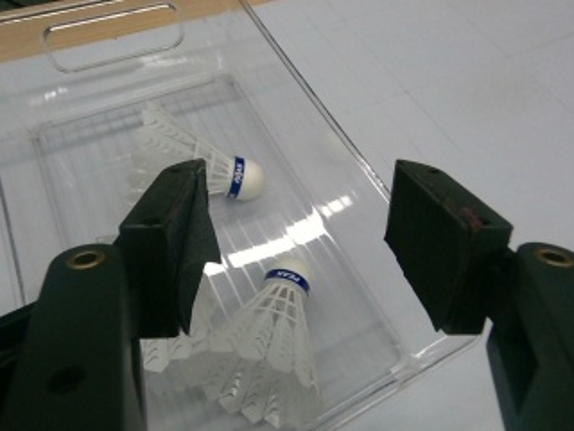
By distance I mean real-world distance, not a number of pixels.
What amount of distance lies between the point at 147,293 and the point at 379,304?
0.17 meters

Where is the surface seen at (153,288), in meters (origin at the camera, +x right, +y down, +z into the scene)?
(-0.028, 0.015, 0.082)

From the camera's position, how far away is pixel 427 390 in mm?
209

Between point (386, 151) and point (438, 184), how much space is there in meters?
0.20

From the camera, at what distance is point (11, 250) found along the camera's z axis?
148mm

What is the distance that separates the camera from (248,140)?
28.3cm

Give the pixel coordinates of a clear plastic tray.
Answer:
(8, 135)

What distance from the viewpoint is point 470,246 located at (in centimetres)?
8.0

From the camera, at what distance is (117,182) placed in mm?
255

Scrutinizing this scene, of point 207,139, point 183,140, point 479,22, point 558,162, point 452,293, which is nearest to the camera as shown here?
point 452,293

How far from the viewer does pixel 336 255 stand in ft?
0.80

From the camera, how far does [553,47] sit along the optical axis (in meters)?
0.38

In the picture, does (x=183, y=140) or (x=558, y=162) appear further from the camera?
(x=558, y=162)

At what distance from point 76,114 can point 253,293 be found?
188mm

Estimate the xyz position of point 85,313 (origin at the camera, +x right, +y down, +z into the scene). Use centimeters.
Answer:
(-3.2, 1.6, 6.1)

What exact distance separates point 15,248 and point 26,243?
93 millimetres

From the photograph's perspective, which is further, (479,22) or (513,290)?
(479,22)

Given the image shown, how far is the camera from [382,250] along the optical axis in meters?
0.25
